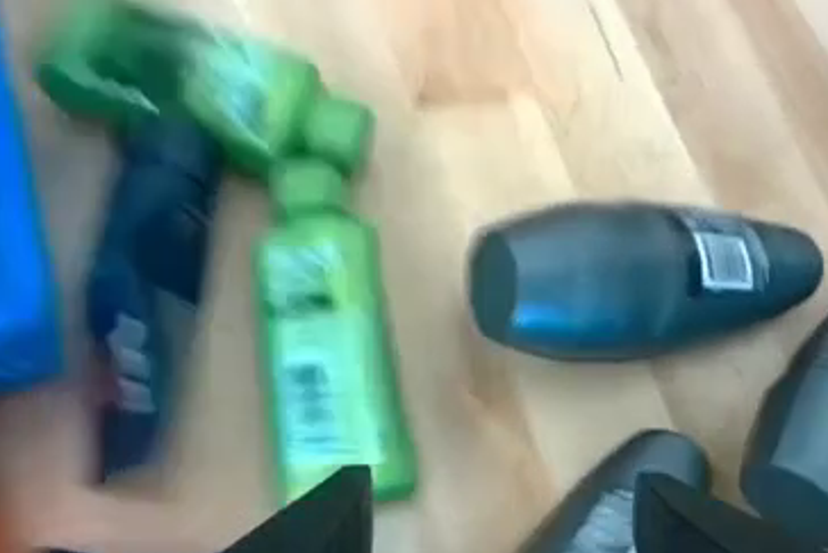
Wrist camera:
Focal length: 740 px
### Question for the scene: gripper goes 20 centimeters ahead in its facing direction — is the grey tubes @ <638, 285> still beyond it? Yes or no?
No.

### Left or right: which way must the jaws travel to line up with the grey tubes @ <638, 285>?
Right.

